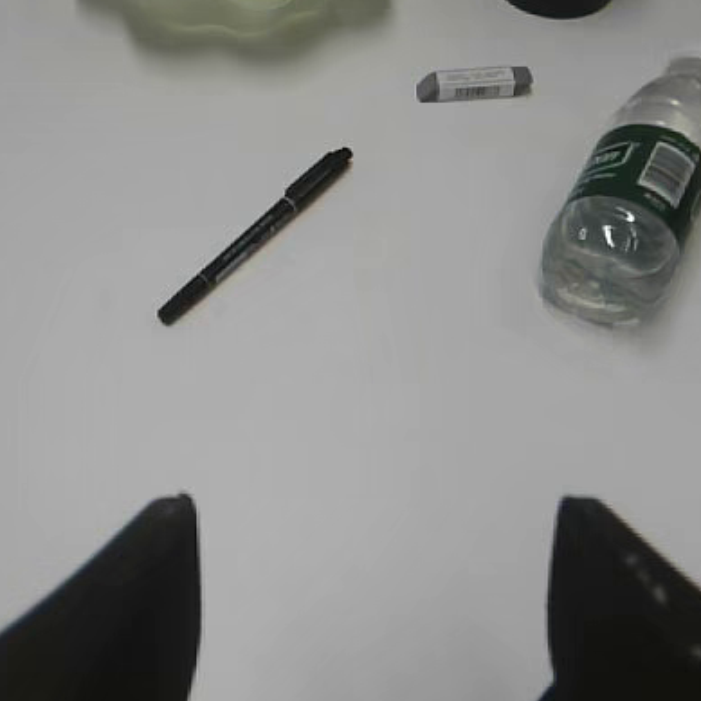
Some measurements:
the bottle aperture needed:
5.4 centimetres
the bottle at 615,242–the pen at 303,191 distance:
16.1 centimetres
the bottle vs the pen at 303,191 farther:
The pen
